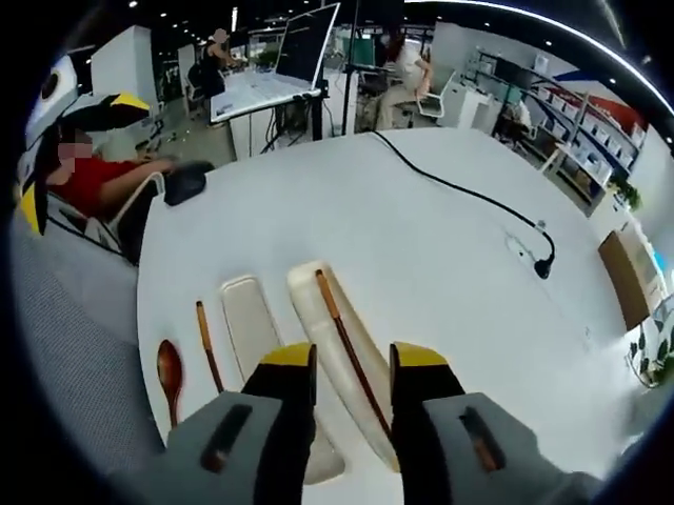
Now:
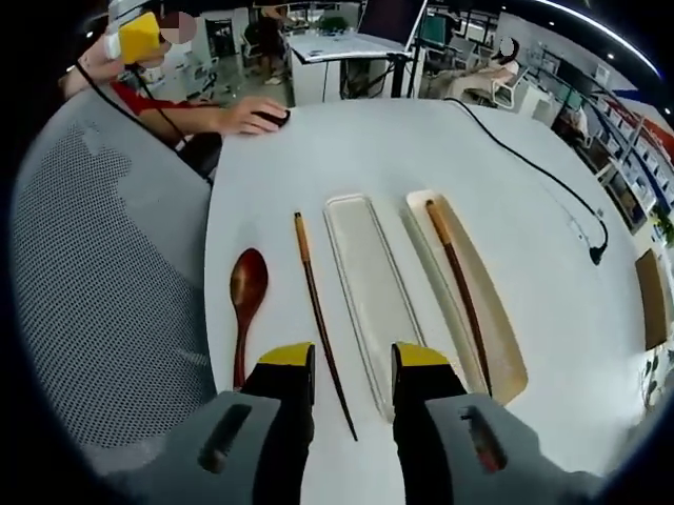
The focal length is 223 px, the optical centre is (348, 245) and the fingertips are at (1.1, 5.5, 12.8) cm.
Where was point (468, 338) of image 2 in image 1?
[366, 409]
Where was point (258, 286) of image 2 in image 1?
[175, 372]
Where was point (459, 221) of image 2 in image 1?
[343, 291]
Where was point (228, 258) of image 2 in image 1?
[153, 345]
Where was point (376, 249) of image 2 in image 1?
[267, 330]
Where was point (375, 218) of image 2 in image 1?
[265, 298]
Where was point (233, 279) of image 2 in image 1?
[158, 365]
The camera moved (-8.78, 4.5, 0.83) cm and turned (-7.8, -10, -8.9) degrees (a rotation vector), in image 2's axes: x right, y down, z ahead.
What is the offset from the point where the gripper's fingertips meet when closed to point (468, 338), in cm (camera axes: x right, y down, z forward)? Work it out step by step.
In image 1: (366, 409)
Lens distortion: too large to triangulate
Estimated depth ≈ 16.7 cm
Right of the camera ≈ 10.7 cm
Down from the camera ≈ 8.4 cm
From the fingertips = (right, down, depth) - fingertips = (10.7, 8.4, 16.7) - (1.1, 5.5, 12.8) = (9.6, 2.9, 3.9) cm
Between the fingers? no
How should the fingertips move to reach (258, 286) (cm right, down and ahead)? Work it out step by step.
In image 1: (175, 372)
Lens distortion: too large to triangulate
Estimated depth ≈ 19.0 cm
Right of the camera ≈ -8.3 cm
Down from the camera ≈ 3.8 cm
From the fingertips = (right, down, depth) - fingertips = (-8.3, 3.8, 19.0) - (1.1, 5.5, 12.8) = (-9.4, -1.7, 6.2) cm
Between the fingers? no
